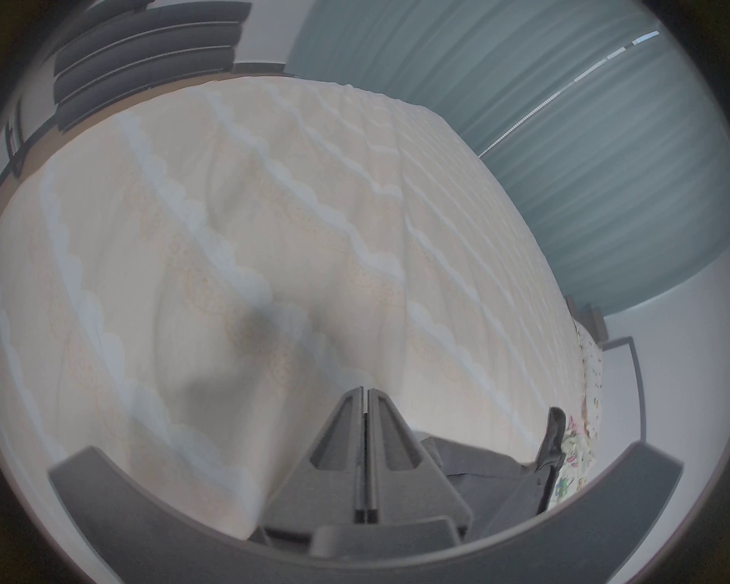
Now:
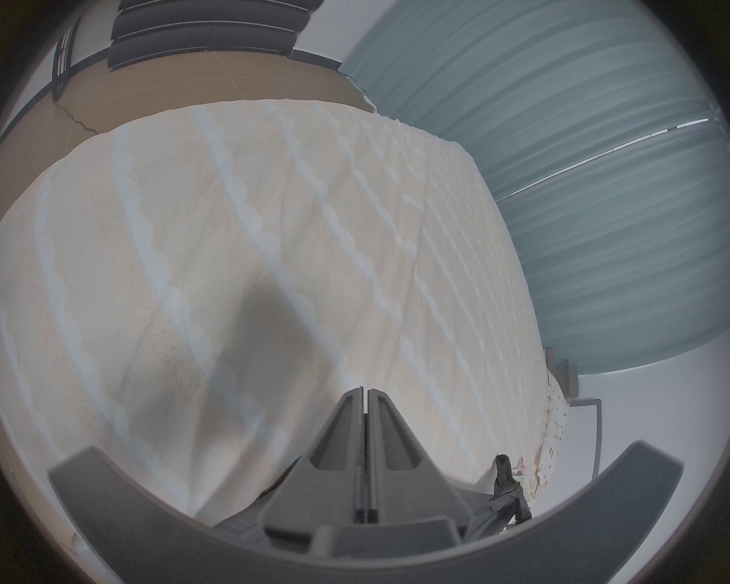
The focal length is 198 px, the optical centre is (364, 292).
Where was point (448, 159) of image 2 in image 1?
[415, 117]
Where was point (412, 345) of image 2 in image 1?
[428, 311]
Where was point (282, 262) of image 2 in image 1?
[212, 230]
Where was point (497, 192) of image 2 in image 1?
[477, 147]
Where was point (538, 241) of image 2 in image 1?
[531, 188]
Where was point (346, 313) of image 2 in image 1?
[317, 281]
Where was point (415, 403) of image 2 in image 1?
[450, 390]
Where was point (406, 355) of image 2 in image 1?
[423, 326]
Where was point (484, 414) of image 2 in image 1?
[530, 379]
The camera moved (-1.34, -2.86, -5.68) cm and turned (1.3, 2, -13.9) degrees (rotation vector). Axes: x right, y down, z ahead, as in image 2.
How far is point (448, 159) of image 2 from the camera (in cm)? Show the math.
In image 1: (415, 117)
Lens distortion: too large to triangulate
Depth by eye ≈ 51.1 cm
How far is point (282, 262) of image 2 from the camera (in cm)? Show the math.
In image 1: (212, 230)
Lens distortion: too large to triangulate
Depth by eye ≈ 14.4 cm
